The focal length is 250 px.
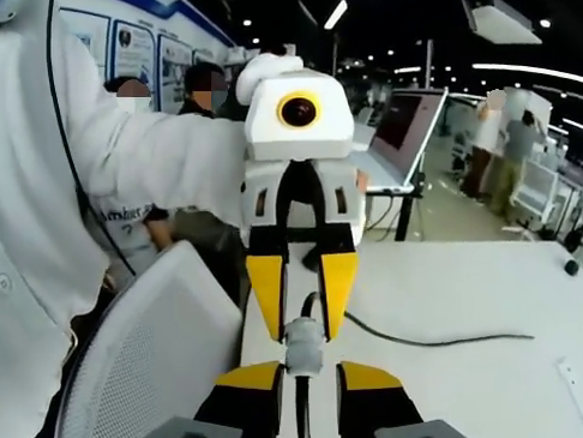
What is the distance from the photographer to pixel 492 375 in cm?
24.9

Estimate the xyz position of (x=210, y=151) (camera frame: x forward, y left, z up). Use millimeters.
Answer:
(261, 88, 74)

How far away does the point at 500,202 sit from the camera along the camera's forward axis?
243.6 centimetres

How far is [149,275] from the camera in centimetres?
26.0

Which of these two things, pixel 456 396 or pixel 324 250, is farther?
pixel 456 396

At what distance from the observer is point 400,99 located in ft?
2.120

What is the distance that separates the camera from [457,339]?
32.8 centimetres

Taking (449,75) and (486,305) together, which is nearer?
(486,305)

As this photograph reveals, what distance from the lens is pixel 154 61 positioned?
5.812ft

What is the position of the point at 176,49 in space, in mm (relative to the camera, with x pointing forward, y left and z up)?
(2156, 1277, 1909)

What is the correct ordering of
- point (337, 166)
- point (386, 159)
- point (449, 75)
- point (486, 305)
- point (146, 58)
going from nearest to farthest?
point (337, 166), point (486, 305), point (386, 159), point (146, 58), point (449, 75)

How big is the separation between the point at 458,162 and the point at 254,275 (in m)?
4.821

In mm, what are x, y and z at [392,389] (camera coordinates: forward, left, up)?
(70, -36, -60)

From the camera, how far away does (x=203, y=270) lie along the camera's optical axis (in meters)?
0.345

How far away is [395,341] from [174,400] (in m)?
0.326

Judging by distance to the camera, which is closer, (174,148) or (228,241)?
(174,148)

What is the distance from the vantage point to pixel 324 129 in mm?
150

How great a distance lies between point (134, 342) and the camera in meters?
0.210

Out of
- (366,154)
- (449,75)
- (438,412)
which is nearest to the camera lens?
(438,412)

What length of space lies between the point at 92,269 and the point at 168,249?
122mm

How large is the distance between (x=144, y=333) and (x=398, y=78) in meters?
5.577

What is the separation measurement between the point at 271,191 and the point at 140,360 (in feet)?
0.740

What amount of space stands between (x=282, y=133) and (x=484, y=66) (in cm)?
569.9
